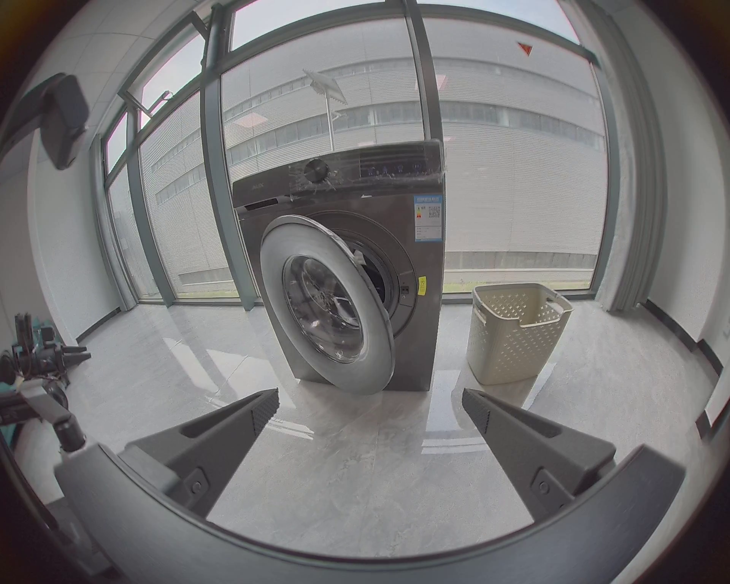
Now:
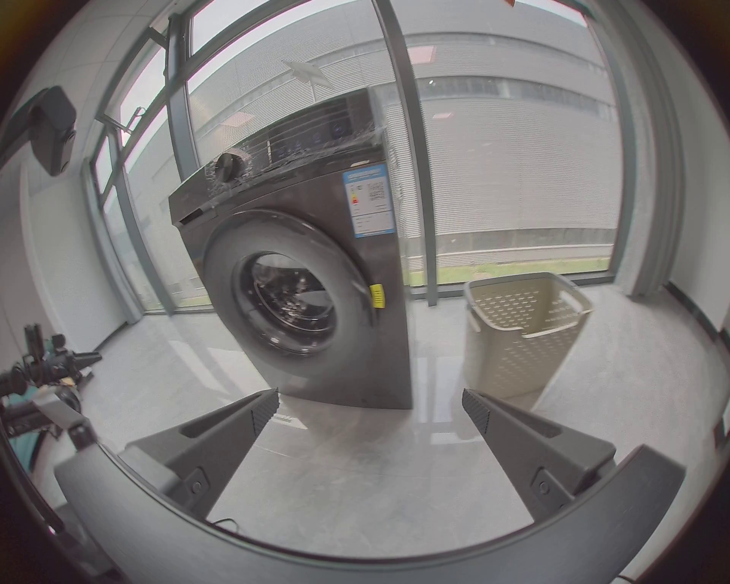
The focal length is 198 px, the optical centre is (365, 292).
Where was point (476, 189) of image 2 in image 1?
[479, 212]
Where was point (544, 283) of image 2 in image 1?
[534, 291]
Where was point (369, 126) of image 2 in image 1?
[437, 169]
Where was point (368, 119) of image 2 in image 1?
[437, 164]
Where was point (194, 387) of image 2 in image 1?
[205, 376]
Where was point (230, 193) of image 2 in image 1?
[315, 192]
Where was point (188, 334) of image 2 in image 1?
[186, 326]
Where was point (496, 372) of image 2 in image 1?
[497, 357]
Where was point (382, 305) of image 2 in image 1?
[424, 293]
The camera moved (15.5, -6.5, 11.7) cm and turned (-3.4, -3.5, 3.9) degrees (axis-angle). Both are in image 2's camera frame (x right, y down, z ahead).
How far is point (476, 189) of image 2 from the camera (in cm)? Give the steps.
Match in image 1: (479, 212)
Lens distortion: too large to triangulate
Depth ≈ 86.3 cm
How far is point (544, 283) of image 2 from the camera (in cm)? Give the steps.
Match in image 1: (534, 291)
Lens distortion: too large to triangulate
Depth ≈ 56.4 cm
